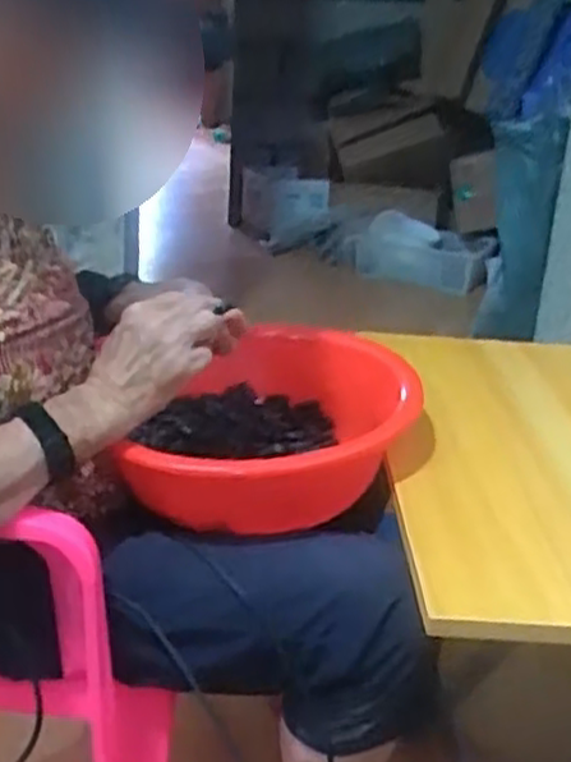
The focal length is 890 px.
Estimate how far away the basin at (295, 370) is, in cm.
87.1
